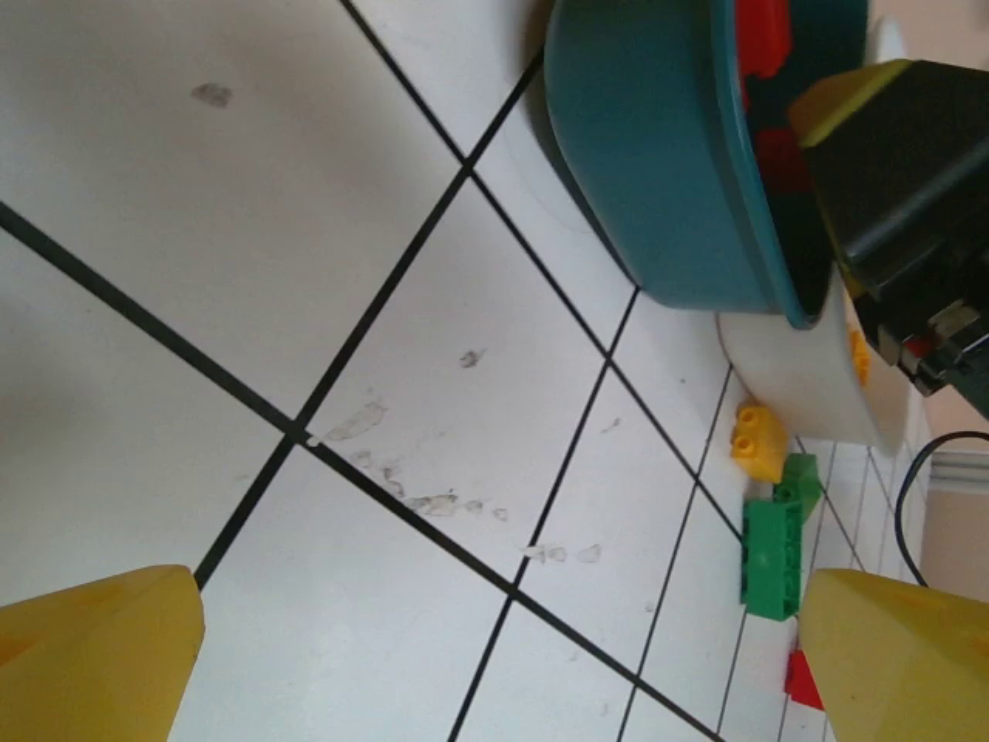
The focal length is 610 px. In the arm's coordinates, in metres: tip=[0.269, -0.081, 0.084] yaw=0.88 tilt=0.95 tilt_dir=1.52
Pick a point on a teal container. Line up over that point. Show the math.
Teal container: at (643, 91)
Going straight down, the gripper lands at: (262, 528)
Offset right in the picture ≈ 0.079 m
Offset up in the picture ≈ 0.116 m
Picture right, in the arm's axes = (cos(yaw), sin(yaw)) = (cos(0.88), sin(0.88)) = (0.637, 0.771)
Picture up, in the arm's axes = (-sin(yaw), cos(yaw)) = (-0.771, 0.637)
Move = offset right * picture right + offset up * picture up = 0.079 * (0.637, 0.771) + 0.116 * (-0.771, 0.637) = (-0.039, 0.135) m
Goal = tip + move = (0.269, -0.081) + (-0.039, 0.135) = (0.230, 0.054) m
Distance to move = sqrt((-0.039)^2 + 0.135^2) = 0.141 m
Lined up already (within 0.02 m)? 0.141 >= 0.02, so no
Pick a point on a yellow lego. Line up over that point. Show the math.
Yellow lego: at (761, 436)
Going straight down, the gripper lands at: (262, 528)
Offset right in the picture ≈ 0.276 m
Offset up in the picture ≈ 0.011 m
Picture right, in the arm's axes = (cos(yaw), sin(yaw)) = (cos(0.88), sin(0.88)) = (0.637, 0.771)
Picture up, in the arm's axes = (-sin(yaw), cos(yaw)) = (-0.771, 0.637)
Move = offset right * picture right + offset up * picture up = 0.276 * (0.637, 0.771) + 0.011 * (-0.771, 0.637) = (0.167, 0.220) m
Goal = tip + move = (0.269, -0.081) + (0.167, 0.220) = (0.436, 0.139) m
Distance to move = sqrt(0.167^2 + 0.220^2) = 0.276 m
Lined up already (within 0.02 m)? 0.276 >= 0.02, so no
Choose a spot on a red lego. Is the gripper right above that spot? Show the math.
Red lego: at (801, 688)
Going straight down, the gripper lands at: (262, 528)
Offset right in the picture ≈ 0.362 m
Offset up in the picture ≈ -0.156 m
Picture right, in the arm's axes = (cos(yaw), sin(yaw)) = (cos(0.88), sin(0.88)) = (0.637, 0.771)
Picture up, in the arm's axes = (-sin(yaw), cos(yaw)) = (-0.771, 0.637)
Move = offset right * picture right + offset up * picture up = 0.362 * (0.637, 0.771) + (-0.156) * (-0.771, 0.637) = (0.351, 0.180) m
Goal = tip + move = (0.269, -0.081) + (0.351, 0.180) = (0.620, 0.099) m
Distance to move = sqrt(0.351^2 + 0.180^2) = 0.394 m
Lined up (within 0.02 m)? 0.394 >= 0.02, so no
